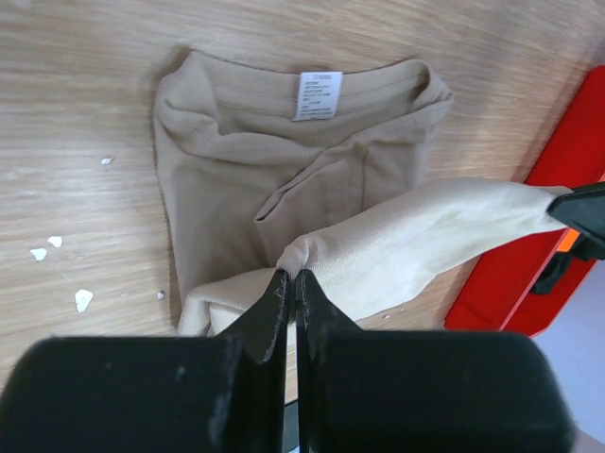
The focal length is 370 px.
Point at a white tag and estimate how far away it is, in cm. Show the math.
Pixel: (319, 87)
Opposite edges: (314, 119), (322, 72)
Size in the image = sqrt((322 - 314)**2 + (119 - 72)**2) = 48 px
Real size ~ 2.9 cm
Distance from the camera = focal length * real size / size in the image = 370 * 2.9 / 48 = 22.4 cm
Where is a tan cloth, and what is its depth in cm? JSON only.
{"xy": [252, 178], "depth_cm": 24.2}
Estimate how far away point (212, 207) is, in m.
0.235
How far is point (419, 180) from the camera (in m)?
0.331
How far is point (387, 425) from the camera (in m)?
0.029
